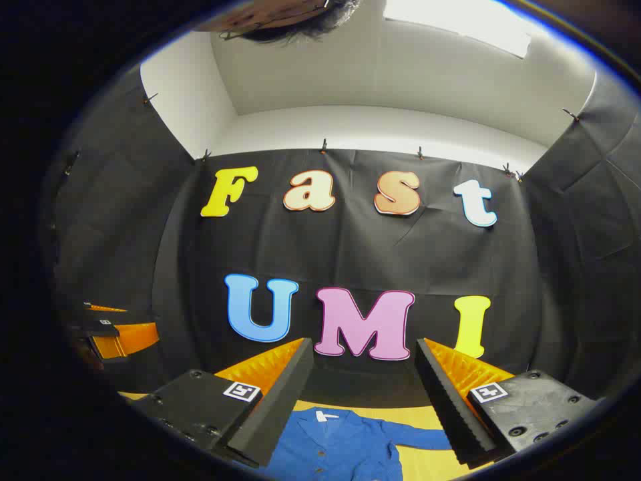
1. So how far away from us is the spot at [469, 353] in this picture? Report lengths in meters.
approx. 0.53 meters
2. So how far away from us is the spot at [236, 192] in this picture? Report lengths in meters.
approx. 0.97 meters
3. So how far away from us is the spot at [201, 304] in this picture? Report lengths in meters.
approx. 0.80 meters
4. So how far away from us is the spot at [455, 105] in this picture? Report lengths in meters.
approx. 1.52 meters
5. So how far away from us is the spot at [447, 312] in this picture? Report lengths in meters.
approx. 0.62 meters
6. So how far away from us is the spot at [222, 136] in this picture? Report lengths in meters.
approx. 1.96 meters
